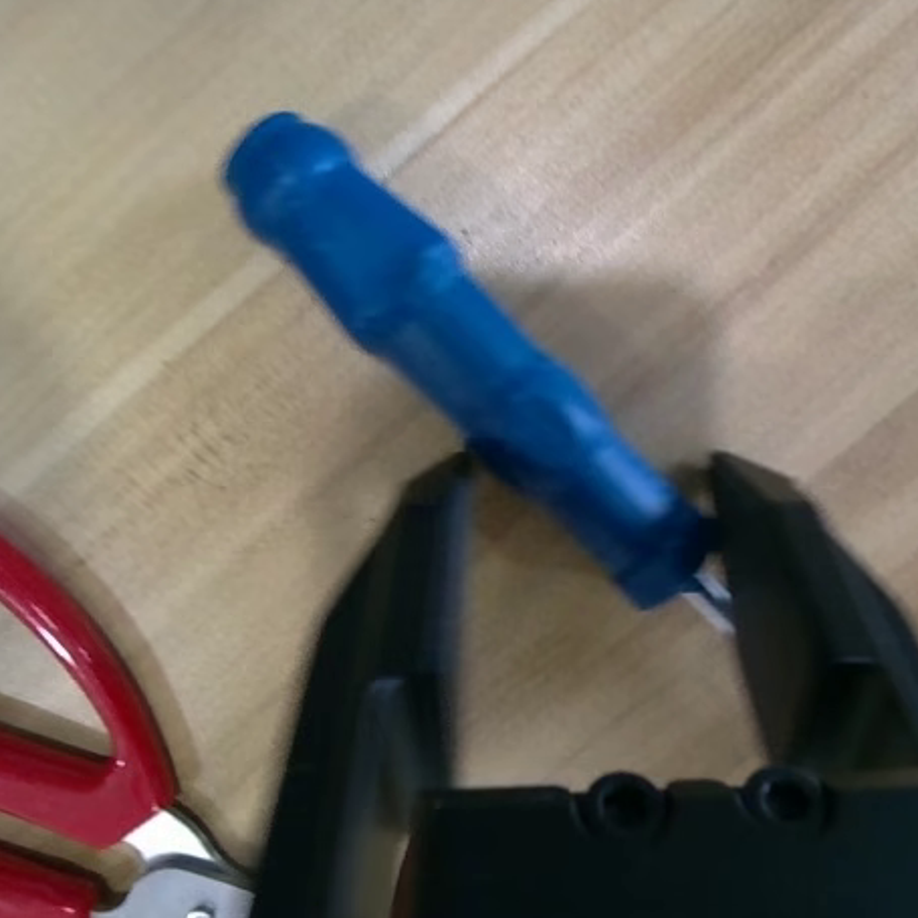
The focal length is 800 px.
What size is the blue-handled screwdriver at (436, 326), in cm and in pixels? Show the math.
Actual size ≈ 10.5 cm
Edge pixels: (251, 130), (718, 624)
Size in pixels = √((718 − 251)² + (624 − 130)²) = 680 px
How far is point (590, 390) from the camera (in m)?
0.13
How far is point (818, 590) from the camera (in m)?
0.09
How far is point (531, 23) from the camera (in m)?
0.12
